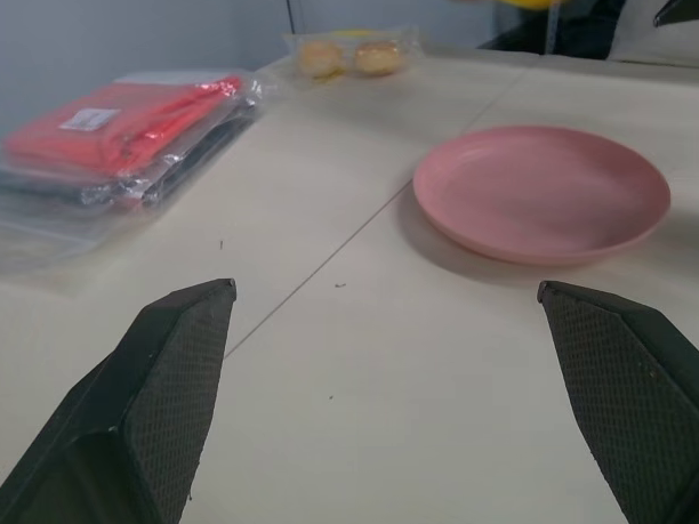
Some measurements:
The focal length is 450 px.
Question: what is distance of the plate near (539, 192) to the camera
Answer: Estimated at 0.381 meters.

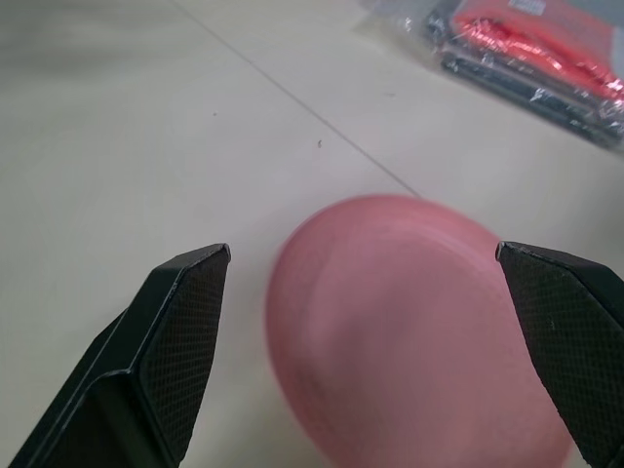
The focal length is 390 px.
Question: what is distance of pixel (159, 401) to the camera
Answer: Estimated at 0.061 meters.

